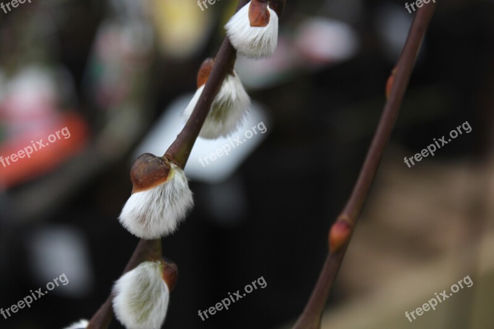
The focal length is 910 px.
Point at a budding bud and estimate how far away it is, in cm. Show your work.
Pixel: (221, 104)
Opposite edges: (212, 59), (222, 136)
Size in pixels = √((222 − 212)² + (136 − 59)²) = 78 px
True size ≈ 1.5 cm
Distance from the camera = focal length × true size ÷ size in pixels = 910 × 1.5 ÷ 78 = 17.5 cm
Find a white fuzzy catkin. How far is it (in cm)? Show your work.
Pixel: (159, 207)
Opposite edges: (129, 231), (188, 184)
Size in pixels = √((188 − 129)² + (231 − 184)²) = 75 px
True size ≈ 1.3 cm
Distance from the camera = focal length × true size ÷ size in pixels = 910 × 1.3 ÷ 75 = 15.8 cm
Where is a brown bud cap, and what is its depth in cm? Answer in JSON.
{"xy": [149, 172], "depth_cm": 15.4}
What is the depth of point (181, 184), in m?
0.16
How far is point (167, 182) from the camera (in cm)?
15.6
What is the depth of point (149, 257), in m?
0.17
